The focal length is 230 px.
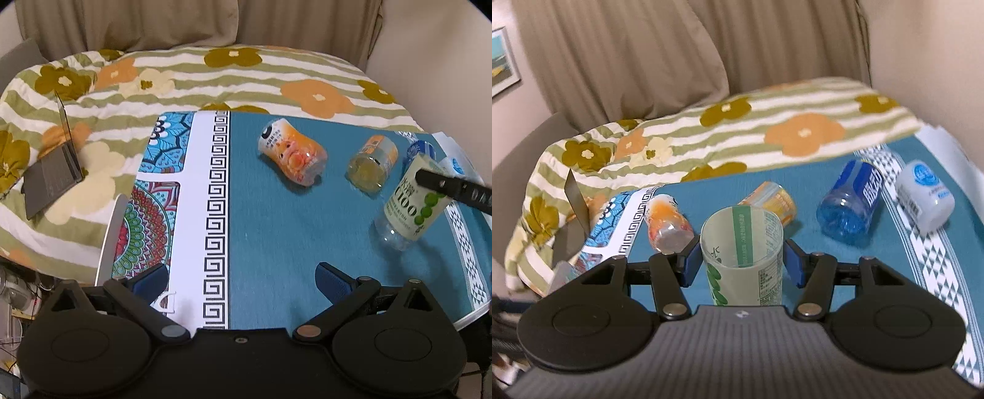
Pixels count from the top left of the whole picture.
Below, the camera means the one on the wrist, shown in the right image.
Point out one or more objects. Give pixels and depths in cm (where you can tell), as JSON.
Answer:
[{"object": "white bottle", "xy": [926, 196], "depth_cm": 19.8}, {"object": "green-and-white label", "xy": [741, 255]}, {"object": "blue cup", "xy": [852, 203], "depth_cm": 21.9}]

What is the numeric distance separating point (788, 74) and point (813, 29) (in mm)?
353

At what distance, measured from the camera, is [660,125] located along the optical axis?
3.837 feet

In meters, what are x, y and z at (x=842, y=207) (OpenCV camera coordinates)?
(0.105, 0.020, 0.223)

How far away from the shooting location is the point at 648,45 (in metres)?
1.111

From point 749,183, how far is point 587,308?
1.131 feet

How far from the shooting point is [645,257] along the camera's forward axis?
31.7 cm

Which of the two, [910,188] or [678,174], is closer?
[910,188]

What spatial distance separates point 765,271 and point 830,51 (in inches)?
58.91

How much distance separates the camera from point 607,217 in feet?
1.380

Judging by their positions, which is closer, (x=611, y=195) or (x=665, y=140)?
(x=611, y=195)

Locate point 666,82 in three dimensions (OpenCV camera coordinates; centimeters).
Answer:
(-47.4, -67.1, 128.9)

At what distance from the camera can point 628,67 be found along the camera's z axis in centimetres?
123.8

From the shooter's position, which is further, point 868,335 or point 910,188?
point 910,188

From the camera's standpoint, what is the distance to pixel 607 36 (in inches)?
41.28

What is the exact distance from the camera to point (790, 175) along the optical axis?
36.9 cm

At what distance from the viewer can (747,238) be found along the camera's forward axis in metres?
0.144

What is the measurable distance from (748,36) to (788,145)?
85.4 centimetres
